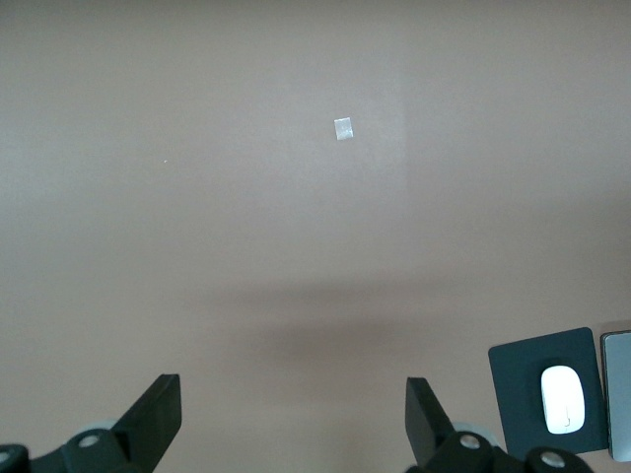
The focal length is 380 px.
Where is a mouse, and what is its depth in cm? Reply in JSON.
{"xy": [562, 398], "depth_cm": 58.2}
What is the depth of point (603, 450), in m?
0.609
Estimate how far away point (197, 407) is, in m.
0.632
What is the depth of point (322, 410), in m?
0.623
